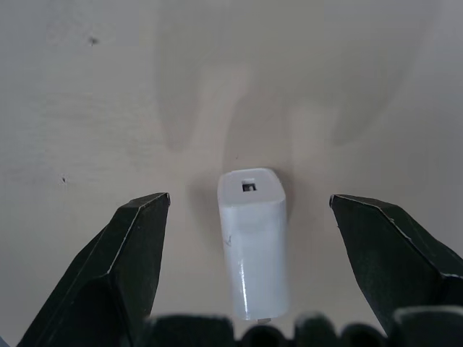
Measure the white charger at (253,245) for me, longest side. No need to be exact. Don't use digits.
Six centimetres
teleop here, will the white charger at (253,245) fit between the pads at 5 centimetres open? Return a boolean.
True
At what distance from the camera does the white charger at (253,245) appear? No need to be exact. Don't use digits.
Ten centimetres
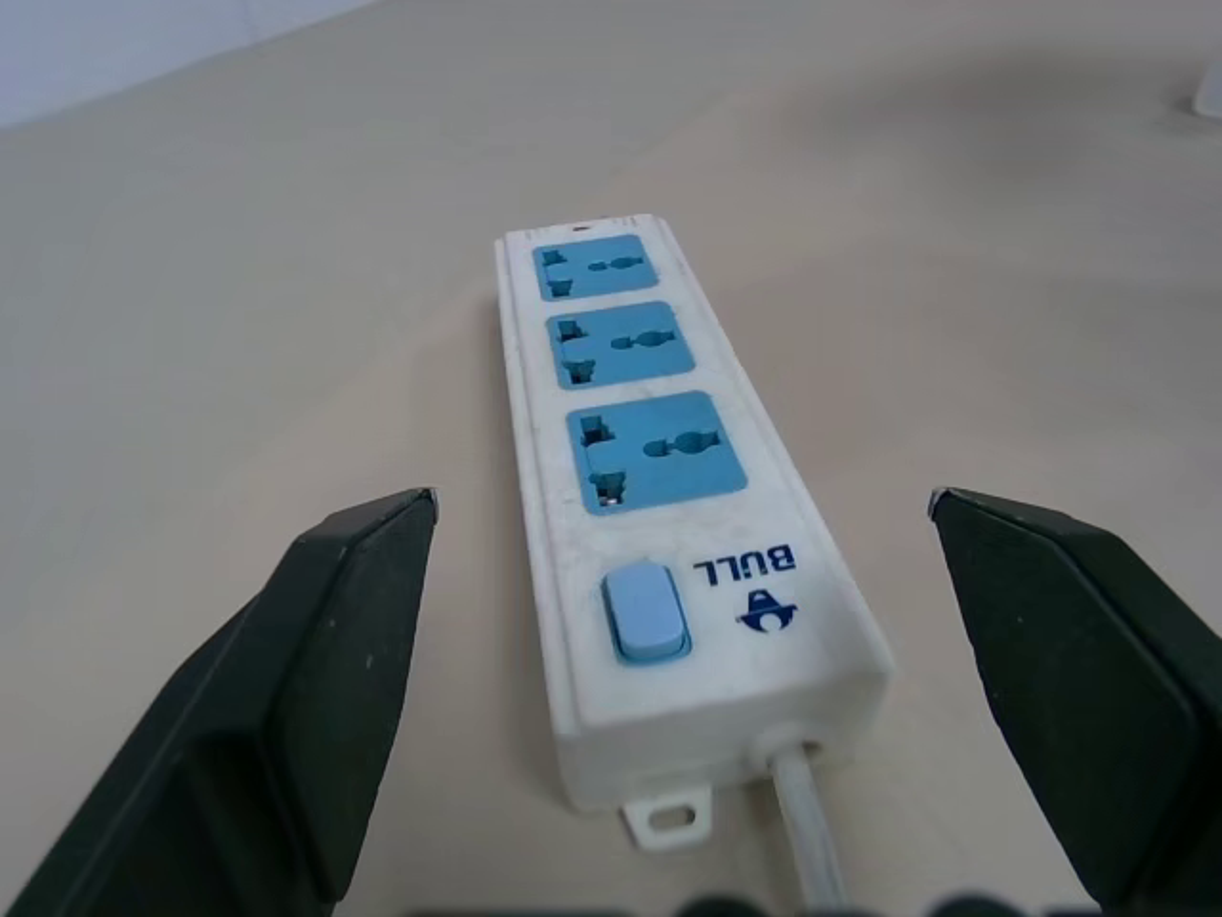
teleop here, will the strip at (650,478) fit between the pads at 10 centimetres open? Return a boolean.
True
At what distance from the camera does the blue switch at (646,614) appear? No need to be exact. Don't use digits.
Twelve centimetres
